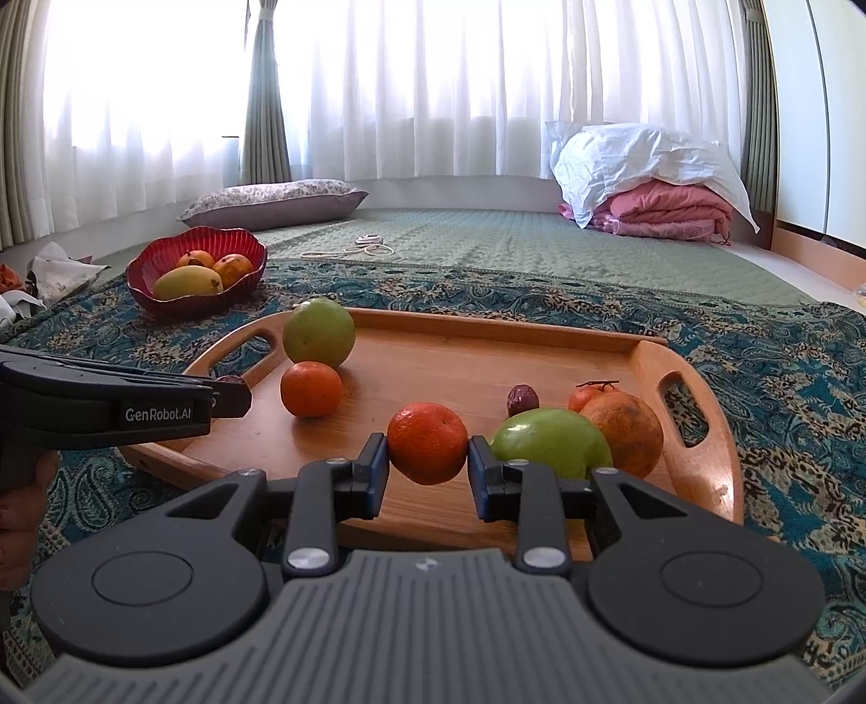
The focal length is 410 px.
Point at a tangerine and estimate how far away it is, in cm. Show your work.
Position in the image: (426, 442)
Edges: (427, 402), (427, 485)
Span in the image = 485 - 402 = 83 px
Actual span: about 2.9 cm
Distance from the camera = focal length * actual span / span in the image = 410 * 2.9 / 83 = 14.3 cm
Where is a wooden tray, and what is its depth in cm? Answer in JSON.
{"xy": [487, 352], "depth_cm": 34.9}
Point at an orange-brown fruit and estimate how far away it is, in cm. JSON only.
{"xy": [625, 425], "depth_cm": 18.1}
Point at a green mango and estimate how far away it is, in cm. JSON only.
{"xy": [550, 440], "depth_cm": 15.5}
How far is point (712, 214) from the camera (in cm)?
104.8
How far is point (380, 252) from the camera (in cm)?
81.8
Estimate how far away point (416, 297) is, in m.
0.505
